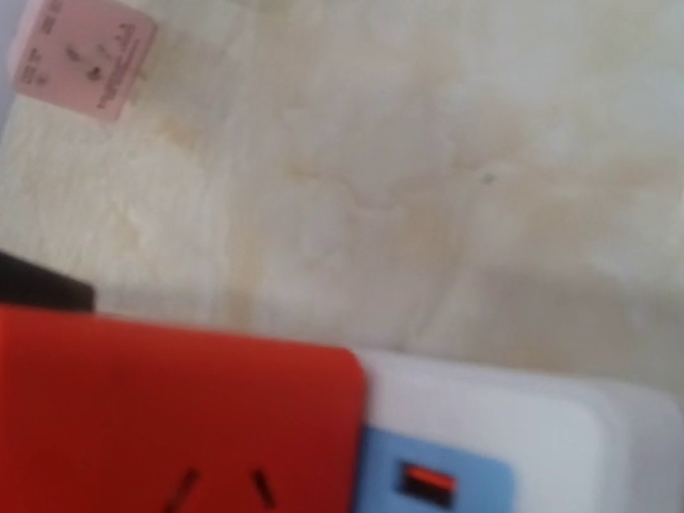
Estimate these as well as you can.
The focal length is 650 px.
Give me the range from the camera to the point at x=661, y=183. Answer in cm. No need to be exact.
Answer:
11 centimetres
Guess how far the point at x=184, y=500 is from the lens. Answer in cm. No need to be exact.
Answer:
8 centimetres
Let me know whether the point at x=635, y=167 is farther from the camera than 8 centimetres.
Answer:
Yes
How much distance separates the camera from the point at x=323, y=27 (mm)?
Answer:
200 millimetres
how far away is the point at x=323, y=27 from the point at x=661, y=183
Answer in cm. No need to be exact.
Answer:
13 centimetres
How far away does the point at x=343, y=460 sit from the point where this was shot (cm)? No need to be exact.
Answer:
10 centimetres
